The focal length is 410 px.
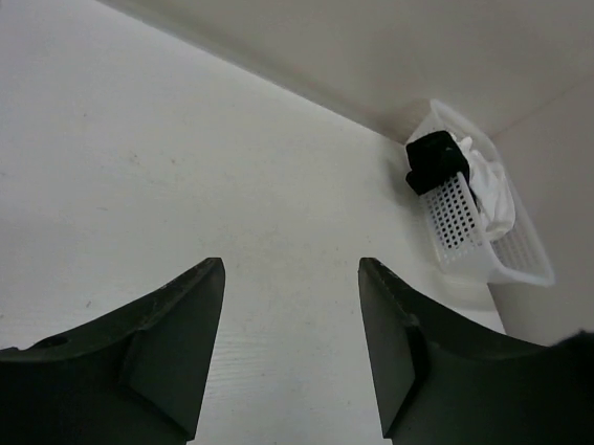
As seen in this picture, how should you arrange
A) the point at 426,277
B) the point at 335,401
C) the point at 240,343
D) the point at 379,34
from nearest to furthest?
the point at 240,343
the point at 335,401
the point at 379,34
the point at 426,277

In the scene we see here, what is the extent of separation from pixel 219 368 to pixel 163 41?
40.0cm

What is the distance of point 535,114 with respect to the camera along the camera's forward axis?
32.67 inches

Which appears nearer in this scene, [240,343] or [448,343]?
[448,343]

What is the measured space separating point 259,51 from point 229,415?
49.3 cm

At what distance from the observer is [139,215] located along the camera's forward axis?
383 millimetres

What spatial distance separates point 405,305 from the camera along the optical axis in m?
0.095

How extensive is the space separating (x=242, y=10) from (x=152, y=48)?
5.38 inches

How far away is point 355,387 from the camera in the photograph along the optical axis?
45.3 centimetres

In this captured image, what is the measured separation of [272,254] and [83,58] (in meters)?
0.288

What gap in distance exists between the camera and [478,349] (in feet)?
0.214

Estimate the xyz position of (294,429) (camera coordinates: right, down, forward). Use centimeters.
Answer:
(-0.2, 19.5, 38.2)

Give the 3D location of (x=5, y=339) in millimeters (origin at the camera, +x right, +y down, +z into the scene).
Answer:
(-197, 80, 276)

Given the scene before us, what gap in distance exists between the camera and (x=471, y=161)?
0.761m

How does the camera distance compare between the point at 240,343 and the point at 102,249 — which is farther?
the point at 240,343

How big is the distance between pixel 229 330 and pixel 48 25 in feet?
1.173

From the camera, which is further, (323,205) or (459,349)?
(323,205)

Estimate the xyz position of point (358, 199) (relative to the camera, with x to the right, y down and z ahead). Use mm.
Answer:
(95, -35, 629)

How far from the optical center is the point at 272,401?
0.382 metres

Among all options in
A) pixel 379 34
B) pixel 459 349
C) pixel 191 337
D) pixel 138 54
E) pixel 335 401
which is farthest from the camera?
pixel 379 34

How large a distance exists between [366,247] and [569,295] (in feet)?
1.409

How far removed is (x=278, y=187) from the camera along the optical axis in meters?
0.524

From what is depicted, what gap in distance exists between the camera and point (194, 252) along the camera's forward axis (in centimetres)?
40.1
